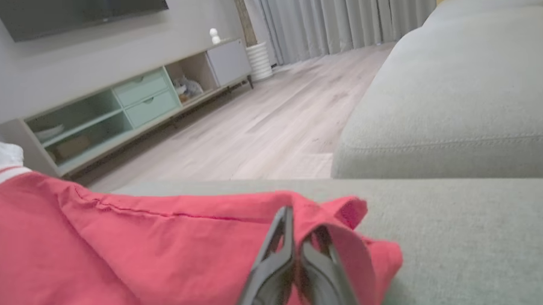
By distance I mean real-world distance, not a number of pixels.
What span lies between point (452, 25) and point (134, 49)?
226.0 cm

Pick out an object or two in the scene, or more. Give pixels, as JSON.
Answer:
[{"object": "garment", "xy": [120, 264]}]

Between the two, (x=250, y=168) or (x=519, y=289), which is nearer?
(x=519, y=289)

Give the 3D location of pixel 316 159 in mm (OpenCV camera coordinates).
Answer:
(188, 31, 1241)

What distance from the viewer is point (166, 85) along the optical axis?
232.0 cm

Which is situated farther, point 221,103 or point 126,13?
point 221,103

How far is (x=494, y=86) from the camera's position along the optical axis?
45.1cm

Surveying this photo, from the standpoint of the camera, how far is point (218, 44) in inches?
108.42

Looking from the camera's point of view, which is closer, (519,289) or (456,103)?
(519,289)

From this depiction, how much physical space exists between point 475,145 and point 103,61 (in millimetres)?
2490

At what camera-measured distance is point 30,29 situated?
189.5 centimetres

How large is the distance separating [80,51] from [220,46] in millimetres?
1059

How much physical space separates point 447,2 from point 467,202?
2.161 m

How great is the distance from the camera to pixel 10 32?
181.7 centimetres

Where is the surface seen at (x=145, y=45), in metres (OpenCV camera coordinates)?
(-0.994, -0.844, 2.568)

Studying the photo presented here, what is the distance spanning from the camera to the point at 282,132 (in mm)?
1683

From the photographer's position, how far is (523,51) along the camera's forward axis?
0.554 m

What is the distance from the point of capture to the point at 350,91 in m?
2.008
